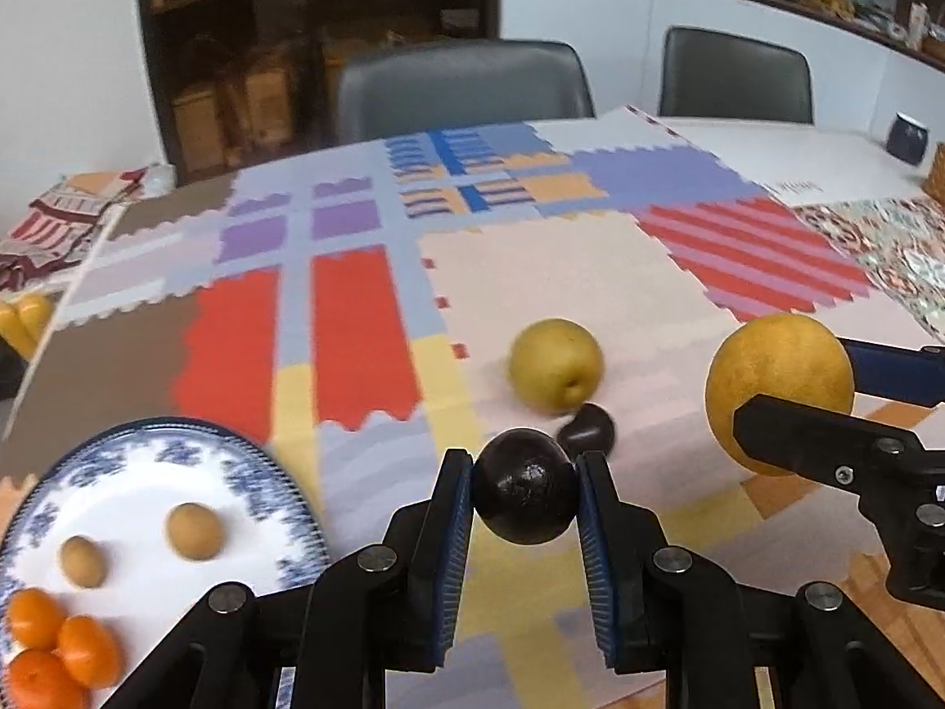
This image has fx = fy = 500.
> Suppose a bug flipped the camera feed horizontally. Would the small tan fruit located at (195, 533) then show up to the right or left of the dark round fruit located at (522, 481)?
Right
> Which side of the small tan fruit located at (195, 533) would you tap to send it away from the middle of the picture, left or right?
Right
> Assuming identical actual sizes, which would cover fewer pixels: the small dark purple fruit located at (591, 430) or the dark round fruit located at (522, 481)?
The small dark purple fruit
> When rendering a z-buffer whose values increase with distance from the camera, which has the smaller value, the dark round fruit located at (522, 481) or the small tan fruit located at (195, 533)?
The dark round fruit
